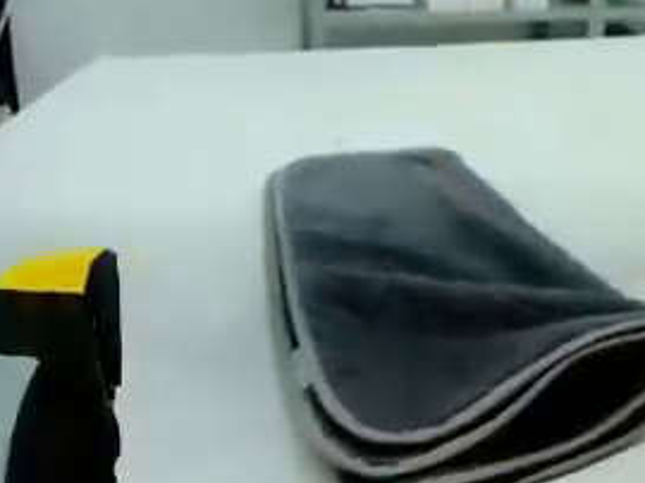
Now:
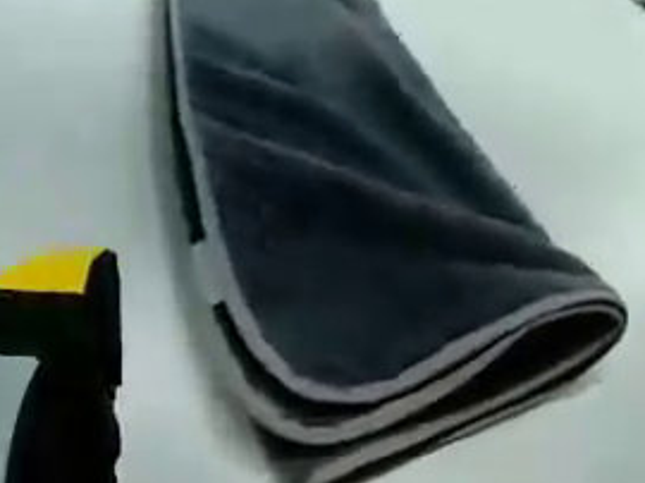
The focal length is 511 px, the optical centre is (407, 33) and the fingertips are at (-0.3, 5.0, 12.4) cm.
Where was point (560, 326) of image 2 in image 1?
[609, 358]
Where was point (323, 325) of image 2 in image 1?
[390, 388]
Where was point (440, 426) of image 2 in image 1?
[505, 467]
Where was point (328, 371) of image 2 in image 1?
[392, 421]
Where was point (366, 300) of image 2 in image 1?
[430, 366]
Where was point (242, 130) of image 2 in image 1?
[331, 266]
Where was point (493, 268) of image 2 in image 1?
[548, 323]
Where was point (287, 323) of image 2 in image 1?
[359, 390]
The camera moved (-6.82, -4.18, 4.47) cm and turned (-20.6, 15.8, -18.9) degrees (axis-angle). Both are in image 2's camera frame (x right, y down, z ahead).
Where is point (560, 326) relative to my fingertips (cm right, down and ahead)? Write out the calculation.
In image 1: (609, 358)
Lens distortion: large, but it has little effect on this depth
Corrected for the turn = (609, 358) rotated by (20.6, -15.8, 18.9) degrees = (376, 151)
Shift in x = 376 - 560 = -184 px
Pixels from centre = 376 - 407 = -31 px
Depth = (focal length * move right - pixels from centre * move ahead) / shift = (511 * (-6.82) - (-31) * 4.47) / (-184) = (-3485.02 - (-138.57)) / (-184) = -3346.45 / (-184) = 18.2 cm
Right of the camera: about 6.4 cm
Down from the camera: about 12.3 cm
Offset = (right, down, depth) - fingertips = (6.4, 12.3, 18.2) - (-0.3, 5.0, 12.4) = (6.7, 7.3, 5.8) cm
Would the fingertips close on that exact spot? no
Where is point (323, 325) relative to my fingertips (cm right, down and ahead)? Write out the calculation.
In image 1: (390, 388)
Lens distortion: too large to triangulate
Estimated depth: about 16.1 cm
Right of the camera: about -3.1 cm
Down from the camera: about 10.6 cm
Offset = (right, down, depth) - fingertips = (-3.1, 10.6, 16.1) - (-0.3, 5.0, 12.4) = (-2.8, 5.6, 3.7) cm
Would the fingertips close on that exact spot? no
